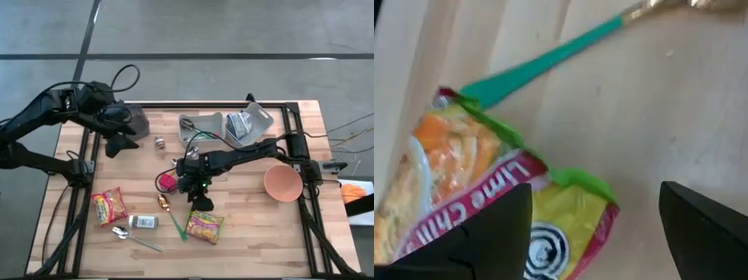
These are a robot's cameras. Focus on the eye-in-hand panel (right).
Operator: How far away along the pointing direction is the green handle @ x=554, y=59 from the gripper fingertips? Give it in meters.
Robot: 0.08 meters.
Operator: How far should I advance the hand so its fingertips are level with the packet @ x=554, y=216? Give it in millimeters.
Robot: 8 millimeters.
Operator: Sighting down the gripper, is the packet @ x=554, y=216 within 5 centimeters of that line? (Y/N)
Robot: Y.
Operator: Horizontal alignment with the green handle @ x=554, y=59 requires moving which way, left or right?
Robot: Left.
